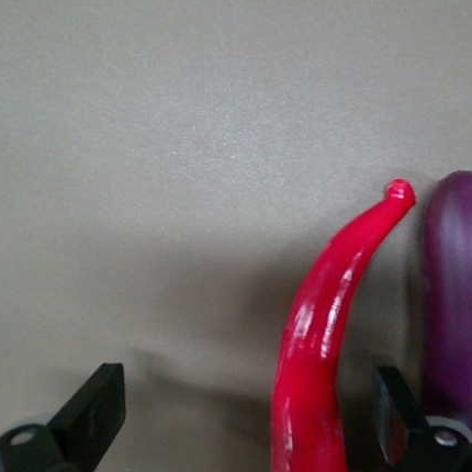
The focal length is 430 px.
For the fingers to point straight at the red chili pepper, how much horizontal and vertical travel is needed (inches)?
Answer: right by 0.8 and down by 0.1
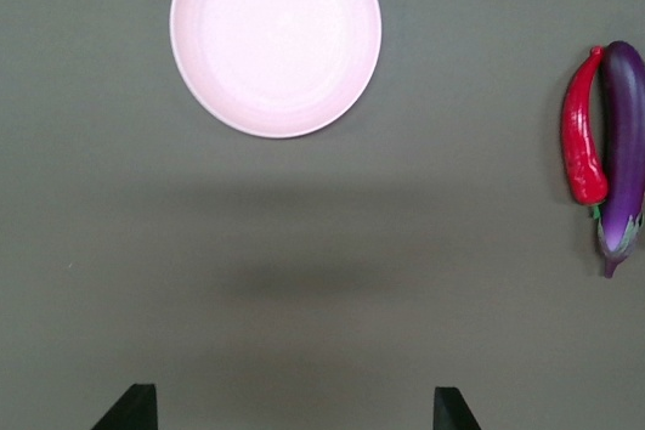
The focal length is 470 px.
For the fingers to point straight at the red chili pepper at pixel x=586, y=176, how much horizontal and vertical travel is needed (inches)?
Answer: right by 10.9 and up by 3.0
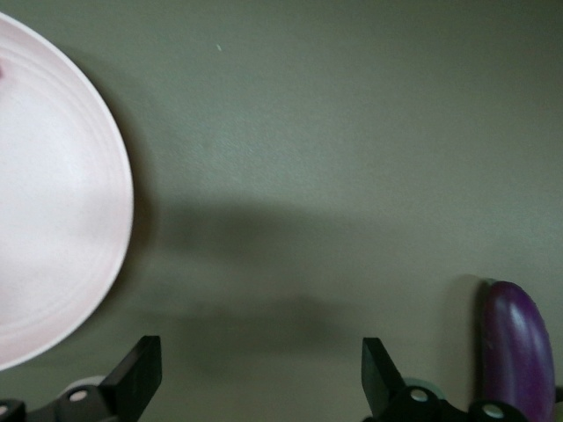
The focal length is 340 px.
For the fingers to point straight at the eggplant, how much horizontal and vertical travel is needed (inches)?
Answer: right by 6.3 and down by 1.7
